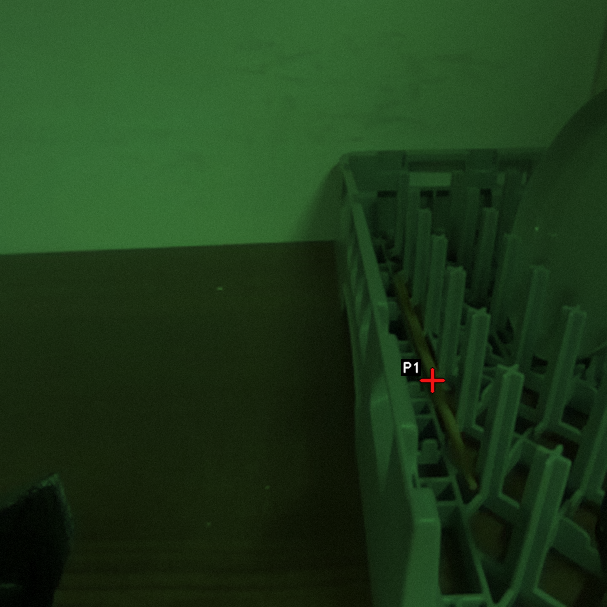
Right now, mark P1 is 28 cm from the gripper tips.
